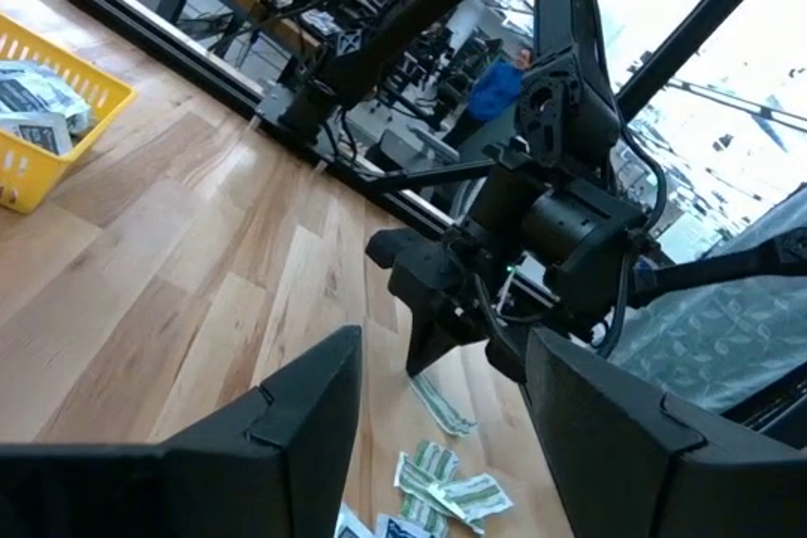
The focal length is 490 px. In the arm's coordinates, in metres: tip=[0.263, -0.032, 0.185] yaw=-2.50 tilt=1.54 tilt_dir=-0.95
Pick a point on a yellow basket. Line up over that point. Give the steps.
Yellow basket: pixel (17, 172)
Going straight down, the gripper lands: below the image
Gap right in the image ≈ -0.200 m
Gap up in the image ≈ 0.193 m
Image right, in the arm's axes = (cos(yaw), sin(yaw)) = (cos(-2.50), sin(-2.50)) = (-0.801, -0.598)
Image up, in the arm's axes = (-sin(yaw), cos(yaw)) = (0.598, -0.801)
Move = gap right · image right + gap up · image up = -0.200 · (-0.801, -0.598) + 0.193 · (0.598, -0.801) = (0.276, -0.035) m
New position = tip + move = (0.263, -0.032) + (0.276, -0.035) = (0.539, -0.067) m
Length of the move = √(0.276² + (-0.035)²) = 0.278 m
Lined up before the move (within 0.02 m)? 0.278 ≥ 0.02, so no
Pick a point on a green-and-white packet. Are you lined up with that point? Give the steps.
Green-and-white packet: pixel (458, 426)
Going straight down, the gripper lands: below the image
Gap right in the image ≈ 0.169 m
Gap up in the image ≈ 0.263 m
Image right, in the arm's axes = (cos(yaw), sin(yaw)) = (cos(-2.50), sin(-2.50)) = (-0.801, -0.598)
Image up, in the arm's axes = (-sin(yaw), cos(yaw)) = (0.598, -0.801)
Move = gap right · image right + gap up · image up = 0.169 · (-0.801, -0.598) + 0.263 · (0.598, -0.801) = (0.022, -0.312) m
New position = tip + move = (0.263, -0.032) + (0.022, -0.312) = (0.285, -0.344) m
Length of the move = √(0.022² + (-0.312)²) = 0.313 m
Lined up (within 0.02 m)? 0.313 ≥ 0.02, so no
